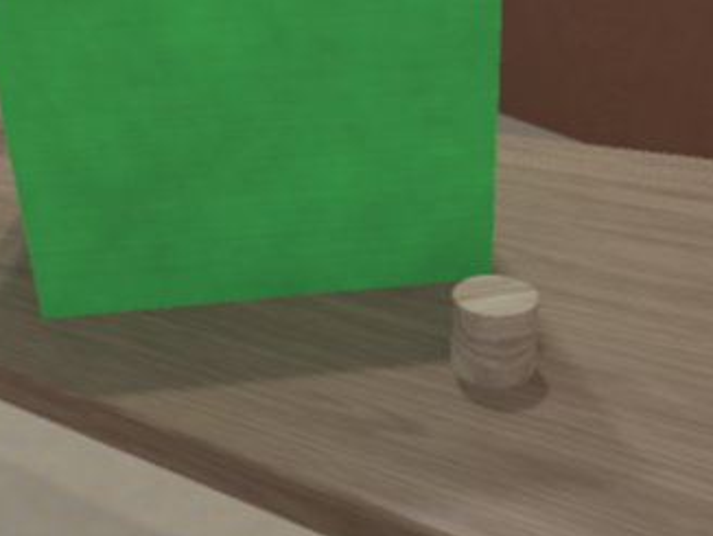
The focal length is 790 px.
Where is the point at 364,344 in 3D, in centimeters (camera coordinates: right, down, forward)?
(0.5, 4.5, 47.9)

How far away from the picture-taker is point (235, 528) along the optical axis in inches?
60.50

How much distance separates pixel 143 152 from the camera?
1.581 ft

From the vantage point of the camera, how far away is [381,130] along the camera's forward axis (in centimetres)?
49.5

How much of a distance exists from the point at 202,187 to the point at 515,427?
238 millimetres

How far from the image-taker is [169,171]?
0.49 metres

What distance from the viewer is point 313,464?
0.39 meters

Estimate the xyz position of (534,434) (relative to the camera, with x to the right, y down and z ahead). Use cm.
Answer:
(8.8, 8.1, 39.9)

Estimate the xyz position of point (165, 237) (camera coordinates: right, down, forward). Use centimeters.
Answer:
(-12.2, -2.0, 50.8)

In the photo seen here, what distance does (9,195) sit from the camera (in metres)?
0.73

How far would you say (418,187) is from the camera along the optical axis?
0.52 meters

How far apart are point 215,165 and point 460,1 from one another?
0.18m

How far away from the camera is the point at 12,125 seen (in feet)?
1.53

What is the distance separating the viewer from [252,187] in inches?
19.70
